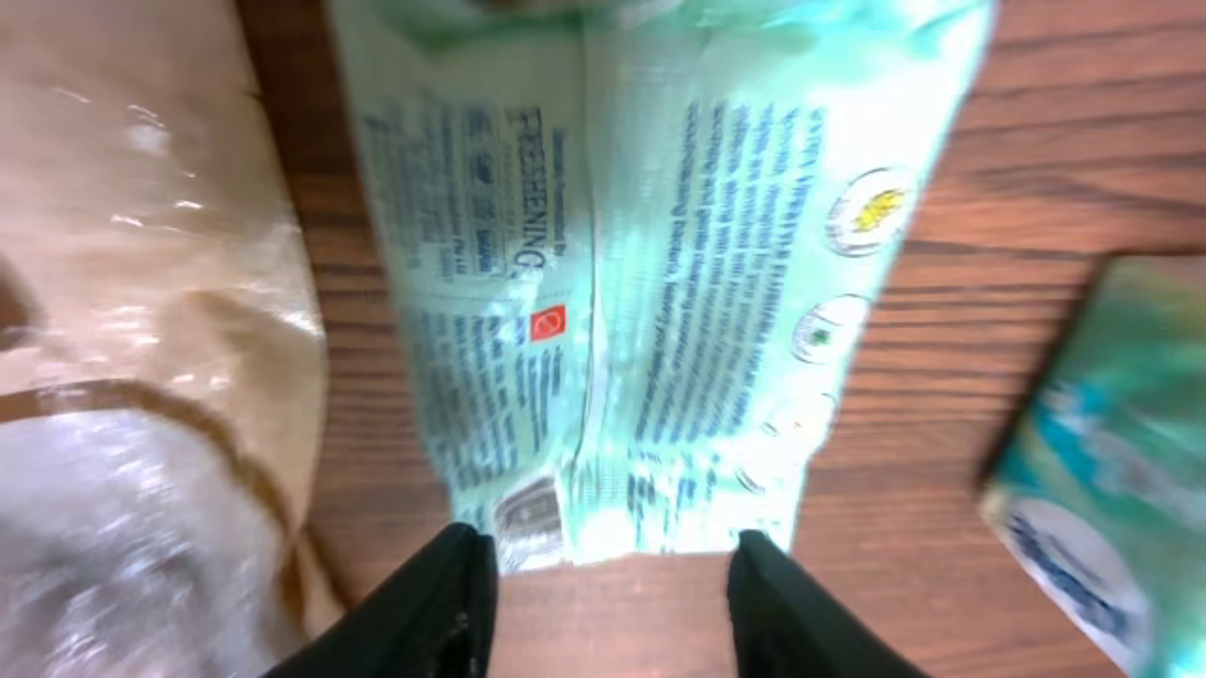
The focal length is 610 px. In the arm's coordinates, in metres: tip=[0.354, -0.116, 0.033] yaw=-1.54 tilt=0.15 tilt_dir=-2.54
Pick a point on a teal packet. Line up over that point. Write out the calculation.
Teal packet: at (1095, 498)
Going straight down, the gripper lands at: (591, 462)
Gap right in the image ~ 0.102 m
Gap up in the image ~ -0.012 m
Image right, in the arm's axes = (cos(yaw), sin(yaw)) = (cos(-1.54), sin(-1.54)) = (0.031, -1.000)
Image up, in the arm's axes = (-sin(yaw), cos(yaw)) = (1.000, 0.031)
Move = gap right * image right + gap up * image up = 0.102 * (0.031, -1.000) + (-0.012) * (1.000, 0.031) = (-0.009, -0.102) m
Goal = tip + move = (0.354, -0.116) + (-0.009, -0.102) = (0.345, -0.218) m
Length of the move = sqrt((-0.009)**2 + (-0.102)**2) = 0.102 m
Lined up to begin with (within 0.02 m)? 0.102 >= 0.02, so no
